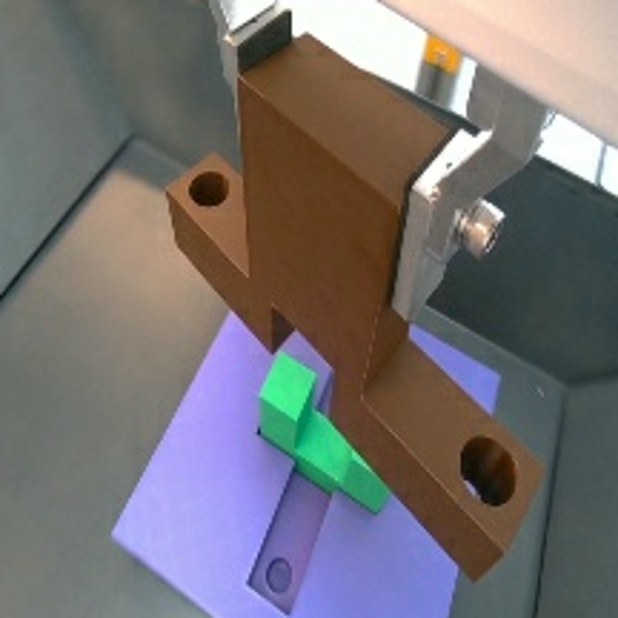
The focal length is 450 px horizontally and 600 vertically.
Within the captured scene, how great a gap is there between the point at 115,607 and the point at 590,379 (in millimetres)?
449

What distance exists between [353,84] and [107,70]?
1.591 feet

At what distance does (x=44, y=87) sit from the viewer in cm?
47.9

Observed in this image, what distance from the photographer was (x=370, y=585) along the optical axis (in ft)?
1.021

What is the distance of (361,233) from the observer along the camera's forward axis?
4.67 inches

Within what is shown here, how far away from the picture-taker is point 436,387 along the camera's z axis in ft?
0.541

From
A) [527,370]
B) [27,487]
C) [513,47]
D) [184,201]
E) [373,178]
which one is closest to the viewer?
[513,47]

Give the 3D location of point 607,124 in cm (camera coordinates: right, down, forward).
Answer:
(4.4, -2.0, 6.4)

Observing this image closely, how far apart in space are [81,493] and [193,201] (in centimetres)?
27.0

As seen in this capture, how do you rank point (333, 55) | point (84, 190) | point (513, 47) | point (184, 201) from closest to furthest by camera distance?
point (513, 47)
point (333, 55)
point (184, 201)
point (84, 190)

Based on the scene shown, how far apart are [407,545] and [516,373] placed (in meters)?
0.204

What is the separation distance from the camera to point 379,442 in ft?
0.539

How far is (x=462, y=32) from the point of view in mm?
74

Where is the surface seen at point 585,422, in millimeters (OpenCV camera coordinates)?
(256, 79, 410)

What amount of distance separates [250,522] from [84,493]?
6.14 inches

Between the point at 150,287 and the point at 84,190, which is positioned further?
the point at 84,190

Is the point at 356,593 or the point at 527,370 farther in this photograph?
the point at 527,370

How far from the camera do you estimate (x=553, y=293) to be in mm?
407

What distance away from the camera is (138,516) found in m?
0.320

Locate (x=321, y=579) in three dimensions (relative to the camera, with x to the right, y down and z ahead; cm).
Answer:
(0.9, 14.2, 31.1)

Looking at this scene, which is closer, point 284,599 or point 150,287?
point 284,599

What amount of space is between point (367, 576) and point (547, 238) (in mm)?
262

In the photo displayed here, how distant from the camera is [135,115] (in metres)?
0.529
